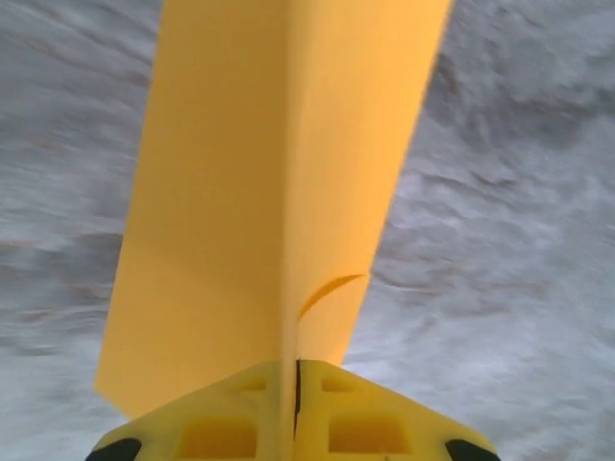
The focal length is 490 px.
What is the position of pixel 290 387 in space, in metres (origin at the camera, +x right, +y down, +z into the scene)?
(-0.003, 0.025, 0.078)

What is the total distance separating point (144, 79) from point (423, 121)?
180mm

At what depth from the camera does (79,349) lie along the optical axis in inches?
9.22

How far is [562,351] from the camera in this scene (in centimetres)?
35.6

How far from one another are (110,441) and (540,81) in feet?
1.295

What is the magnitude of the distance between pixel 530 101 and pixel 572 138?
0.048 m

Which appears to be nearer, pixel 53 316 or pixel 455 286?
pixel 53 316

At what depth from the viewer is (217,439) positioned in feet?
0.239

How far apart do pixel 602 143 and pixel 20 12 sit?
41.5cm

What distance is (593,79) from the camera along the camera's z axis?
394mm

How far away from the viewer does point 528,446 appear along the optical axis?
0.337 metres

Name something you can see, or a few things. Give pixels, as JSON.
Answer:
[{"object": "paper", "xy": [280, 133]}]

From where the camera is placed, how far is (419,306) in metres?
0.312

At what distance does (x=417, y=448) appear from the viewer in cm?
6.3

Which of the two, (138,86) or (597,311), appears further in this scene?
(597,311)

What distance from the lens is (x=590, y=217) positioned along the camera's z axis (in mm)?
379

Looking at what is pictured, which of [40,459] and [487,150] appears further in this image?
[487,150]

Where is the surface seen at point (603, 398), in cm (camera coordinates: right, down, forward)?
(21.7, 12.3, 36.8)
